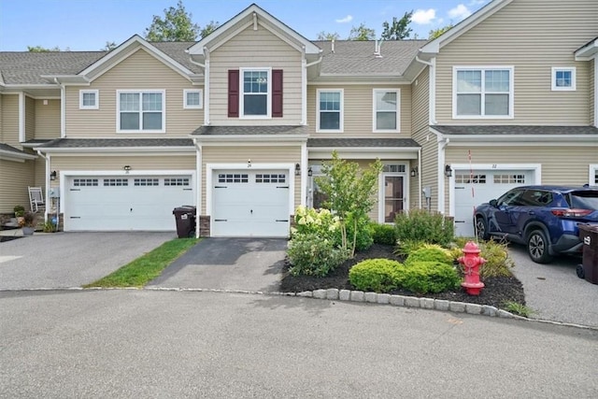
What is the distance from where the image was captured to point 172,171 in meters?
14.5

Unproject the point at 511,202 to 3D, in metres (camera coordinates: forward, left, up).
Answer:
(9.74, -5.45, -0.07)

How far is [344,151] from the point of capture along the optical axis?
14.1 metres

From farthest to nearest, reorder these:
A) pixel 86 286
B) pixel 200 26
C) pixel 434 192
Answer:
pixel 200 26, pixel 434 192, pixel 86 286

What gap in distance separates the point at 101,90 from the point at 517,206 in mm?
15153

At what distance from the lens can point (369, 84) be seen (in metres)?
15.1

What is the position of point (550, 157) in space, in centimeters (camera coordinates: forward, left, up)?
(1209, -802, 134)

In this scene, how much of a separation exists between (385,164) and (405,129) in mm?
1668

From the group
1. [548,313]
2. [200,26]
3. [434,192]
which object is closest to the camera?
[548,313]

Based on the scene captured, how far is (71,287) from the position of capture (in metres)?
7.36

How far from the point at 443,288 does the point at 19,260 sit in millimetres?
10022

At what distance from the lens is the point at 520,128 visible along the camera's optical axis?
12.5 m

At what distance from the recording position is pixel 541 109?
12.8m

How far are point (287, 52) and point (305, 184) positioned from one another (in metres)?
4.67

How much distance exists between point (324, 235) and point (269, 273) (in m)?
1.57

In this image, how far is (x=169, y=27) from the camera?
116 ft

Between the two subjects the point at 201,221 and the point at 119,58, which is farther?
the point at 119,58

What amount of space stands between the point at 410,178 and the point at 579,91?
244 inches

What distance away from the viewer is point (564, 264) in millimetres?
8609

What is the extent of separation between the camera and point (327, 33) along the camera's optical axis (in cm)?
3775

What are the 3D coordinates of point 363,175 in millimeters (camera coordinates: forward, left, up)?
(8766, -1499, 561)

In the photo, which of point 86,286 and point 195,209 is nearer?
point 86,286
